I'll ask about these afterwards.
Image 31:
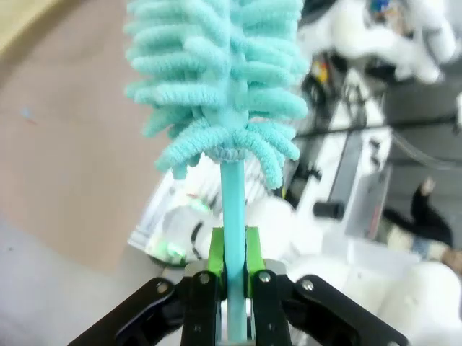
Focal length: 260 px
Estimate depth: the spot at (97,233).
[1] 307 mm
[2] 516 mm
2
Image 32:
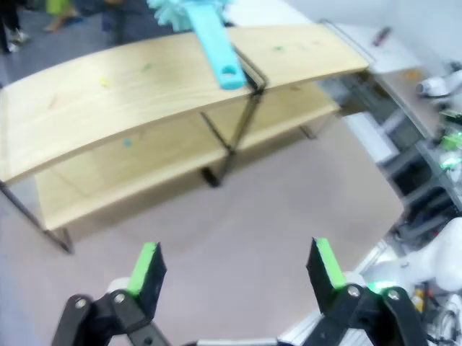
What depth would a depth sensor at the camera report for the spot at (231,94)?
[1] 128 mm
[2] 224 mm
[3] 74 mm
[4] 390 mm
4
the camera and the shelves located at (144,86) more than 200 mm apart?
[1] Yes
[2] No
1
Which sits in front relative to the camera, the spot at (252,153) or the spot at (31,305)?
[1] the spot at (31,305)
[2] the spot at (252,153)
1
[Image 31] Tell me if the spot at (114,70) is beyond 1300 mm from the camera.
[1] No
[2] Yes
1
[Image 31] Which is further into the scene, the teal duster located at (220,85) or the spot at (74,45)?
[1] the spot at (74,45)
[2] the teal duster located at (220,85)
1
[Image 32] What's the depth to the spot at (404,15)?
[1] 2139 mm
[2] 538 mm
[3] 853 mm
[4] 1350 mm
1
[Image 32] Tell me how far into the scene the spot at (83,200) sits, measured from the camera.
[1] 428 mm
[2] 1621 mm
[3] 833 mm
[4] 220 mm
1
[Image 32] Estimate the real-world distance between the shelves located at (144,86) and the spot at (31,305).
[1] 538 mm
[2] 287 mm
1
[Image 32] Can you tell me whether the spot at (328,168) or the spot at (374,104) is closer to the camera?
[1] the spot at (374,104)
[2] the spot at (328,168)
2
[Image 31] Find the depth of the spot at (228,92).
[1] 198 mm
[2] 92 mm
2
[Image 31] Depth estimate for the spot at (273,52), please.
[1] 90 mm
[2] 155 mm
1
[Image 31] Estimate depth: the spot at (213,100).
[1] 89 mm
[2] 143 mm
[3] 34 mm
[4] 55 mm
1
